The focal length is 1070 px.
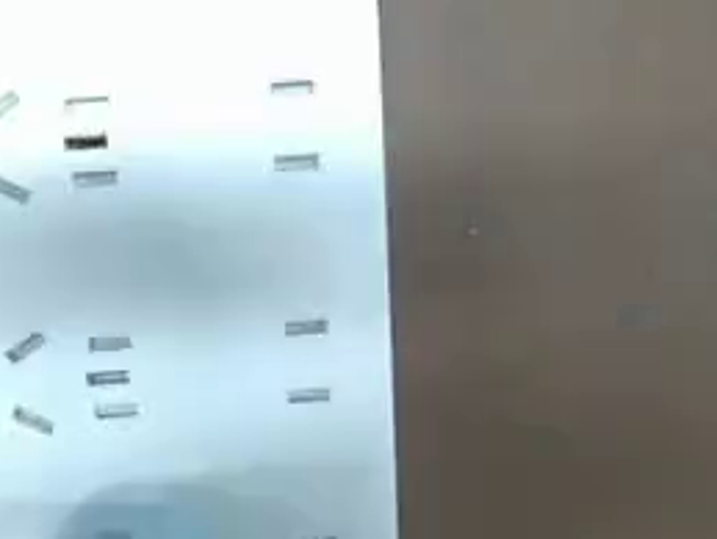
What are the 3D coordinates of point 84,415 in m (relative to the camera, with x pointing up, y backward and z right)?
(-0.026, -0.186, -0.049)

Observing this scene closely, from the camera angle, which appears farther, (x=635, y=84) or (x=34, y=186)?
(x=635, y=84)

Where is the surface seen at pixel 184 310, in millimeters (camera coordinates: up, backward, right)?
(-7, -187, -31)

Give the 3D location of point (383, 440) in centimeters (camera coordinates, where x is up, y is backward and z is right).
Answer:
(-3.1, -19.7, 0.4)

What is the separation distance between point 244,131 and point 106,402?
2.10 inches

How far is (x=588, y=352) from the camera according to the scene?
0.748ft

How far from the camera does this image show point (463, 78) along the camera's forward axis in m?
0.216

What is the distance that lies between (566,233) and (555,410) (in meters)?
0.036

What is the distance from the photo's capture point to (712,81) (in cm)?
22.5

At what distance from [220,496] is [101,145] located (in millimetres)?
66

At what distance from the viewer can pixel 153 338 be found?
18.7cm

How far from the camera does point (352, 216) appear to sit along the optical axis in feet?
0.627

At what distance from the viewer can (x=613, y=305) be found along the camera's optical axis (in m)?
0.228

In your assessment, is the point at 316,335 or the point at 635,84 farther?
the point at 635,84

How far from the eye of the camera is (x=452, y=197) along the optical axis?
21.8 centimetres

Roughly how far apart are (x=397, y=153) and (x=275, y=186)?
0.035 metres

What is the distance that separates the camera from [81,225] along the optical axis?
0.599 ft

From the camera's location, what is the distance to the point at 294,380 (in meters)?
0.192

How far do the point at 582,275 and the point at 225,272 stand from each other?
0.077 m
